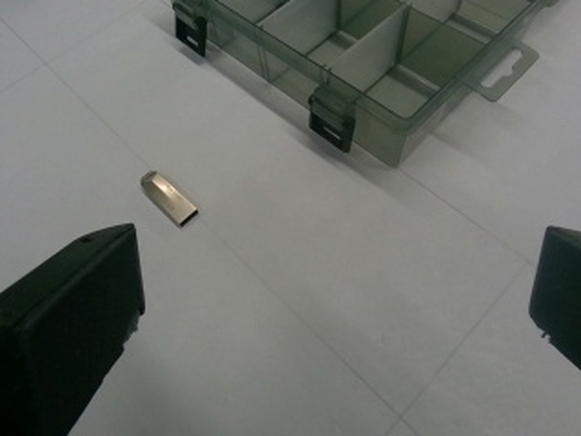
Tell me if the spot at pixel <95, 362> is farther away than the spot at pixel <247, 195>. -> No
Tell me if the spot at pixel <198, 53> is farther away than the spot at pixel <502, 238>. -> Yes
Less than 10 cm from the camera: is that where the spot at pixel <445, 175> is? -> No
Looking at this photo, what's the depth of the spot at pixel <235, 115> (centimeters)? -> 23
